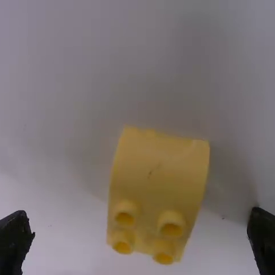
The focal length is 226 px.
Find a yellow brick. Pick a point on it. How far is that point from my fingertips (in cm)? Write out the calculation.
Where the fingertips would meet: at (139, 222), depth ≈ 9.5 cm
Yellow brick: at (155, 177), depth ≈ 7.5 cm
Forward = object depth − fingertip depth = 7.5 − 9.5 = -2.0 cm
Right of the fingertips ≈ 0.5 cm
Down from the fingertips ≈ -2.2 cm
Distance = √(forward² + right² + down²) = √((-2.0)² + 0.5² + (-2.2)²) = 3.0 cm
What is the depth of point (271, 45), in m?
0.07
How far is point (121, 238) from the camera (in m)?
0.08
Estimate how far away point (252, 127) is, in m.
0.08
